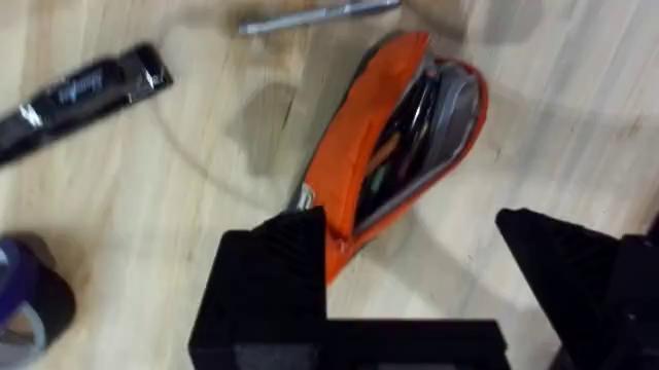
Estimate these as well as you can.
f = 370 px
Who's farther from the camera here, the spot at pixel (194,229) or the spot at pixel (375,64)?
the spot at pixel (194,229)
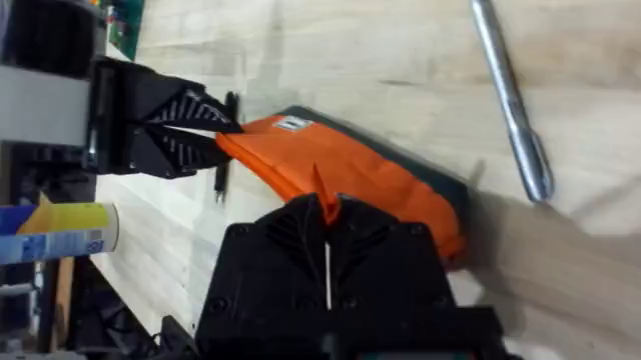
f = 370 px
Who's farther from the camera here, the yellow can at (60,240) or the spot at pixel (341,140)?
the yellow can at (60,240)
